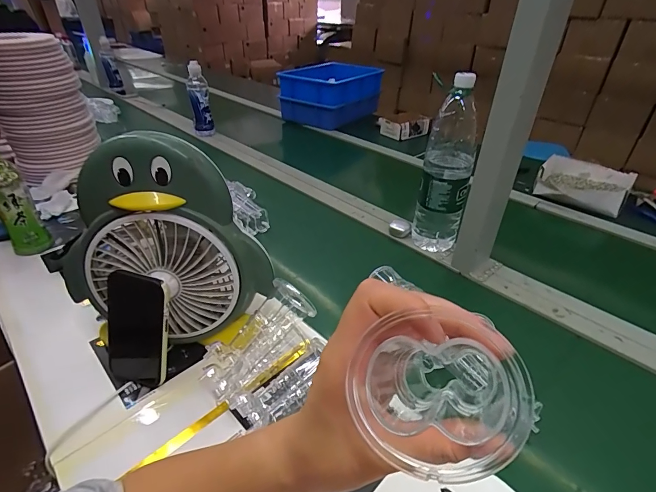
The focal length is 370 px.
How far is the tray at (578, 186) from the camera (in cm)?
95.3
